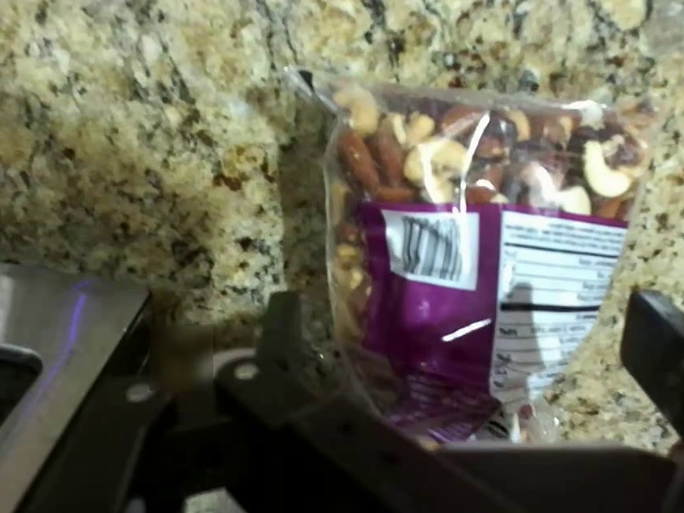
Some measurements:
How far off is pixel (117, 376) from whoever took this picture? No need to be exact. 21 centimetres
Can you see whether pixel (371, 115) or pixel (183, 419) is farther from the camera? pixel (371, 115)
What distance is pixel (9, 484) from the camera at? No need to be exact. 15 centimetres
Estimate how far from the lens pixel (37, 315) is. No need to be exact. 21 centimetres
